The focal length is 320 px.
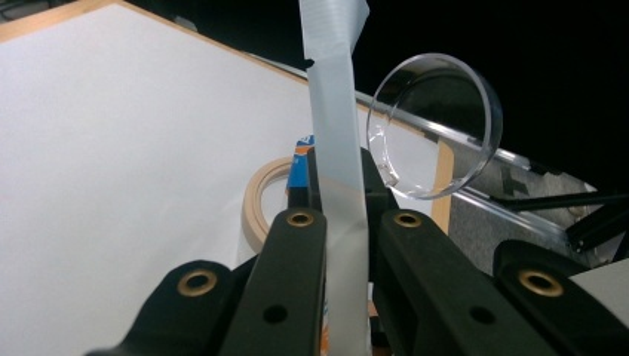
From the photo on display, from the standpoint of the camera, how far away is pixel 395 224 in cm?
7.6

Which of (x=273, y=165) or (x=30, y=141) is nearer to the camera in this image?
(x=273, y=165)

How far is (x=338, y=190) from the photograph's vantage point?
8.9 centimetres

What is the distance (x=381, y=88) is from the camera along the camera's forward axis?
0.655 ft

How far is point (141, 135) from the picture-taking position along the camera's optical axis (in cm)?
31.9

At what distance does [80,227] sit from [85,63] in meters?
0.228

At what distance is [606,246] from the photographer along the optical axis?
1.242 metres

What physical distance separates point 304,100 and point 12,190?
30.5 cm

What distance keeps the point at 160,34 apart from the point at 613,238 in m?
1.596

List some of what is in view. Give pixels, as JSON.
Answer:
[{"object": "clear round dish", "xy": [438, 123]}]

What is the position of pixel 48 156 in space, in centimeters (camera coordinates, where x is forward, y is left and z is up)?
(27.9, 23.3, 1.9)

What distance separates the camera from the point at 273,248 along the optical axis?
6.8cm

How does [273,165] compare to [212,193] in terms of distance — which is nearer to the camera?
[273,165]

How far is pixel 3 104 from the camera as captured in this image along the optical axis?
30.4 cm

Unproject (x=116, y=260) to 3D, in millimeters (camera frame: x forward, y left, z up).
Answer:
(237, 147, -61)

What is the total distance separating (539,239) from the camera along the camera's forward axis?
1272 millimetres

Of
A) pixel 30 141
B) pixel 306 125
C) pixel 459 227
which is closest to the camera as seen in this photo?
pixel 30 141

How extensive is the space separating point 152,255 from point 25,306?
7.6cm
